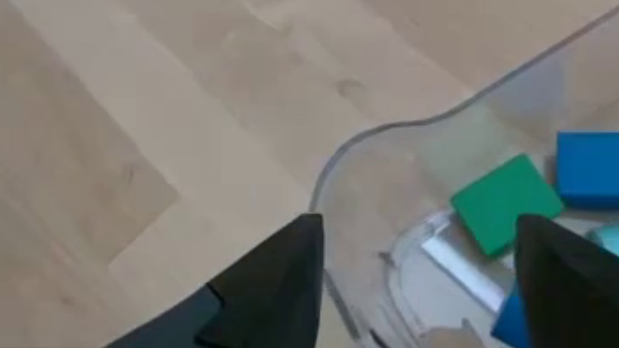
Prompt: If someone at the camera is told to take the rightmost of the two, which do they pick, the blue cube at column 603, row 159 or the green cube at column 510, row 193?
Response: the blue cube

Prompt: Suppose a robot must pull the blue cube at column 603, row 159, not push it, so it lines up with the image centre. Which side of the blue cube at column 603, row 159 should the gripper hold, right or left?
Response: left

